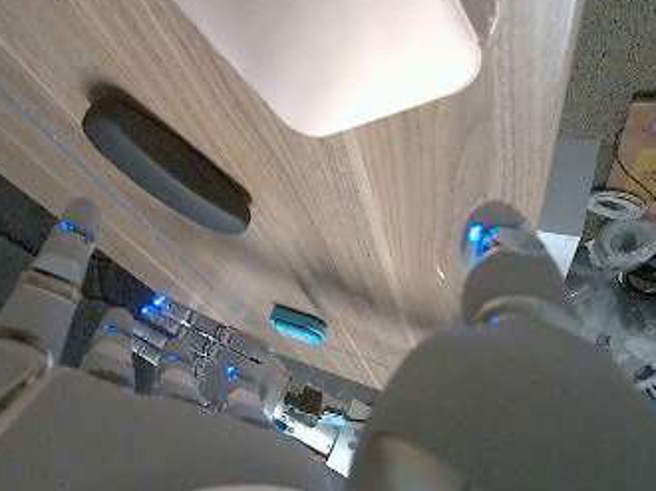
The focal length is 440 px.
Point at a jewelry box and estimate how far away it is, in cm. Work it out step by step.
Location: (325, 22)
Endpoints: (201, 29), (492, 29)
Size in the image = 492 - 201 = 291 px
Real size ≈ 11.1 cm
Distance = focal length × real size / size in the image = 440 × 11.1 / 291 = 16.8 cm
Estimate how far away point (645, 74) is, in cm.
97.6
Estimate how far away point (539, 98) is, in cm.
20.3
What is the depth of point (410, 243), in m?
0.364
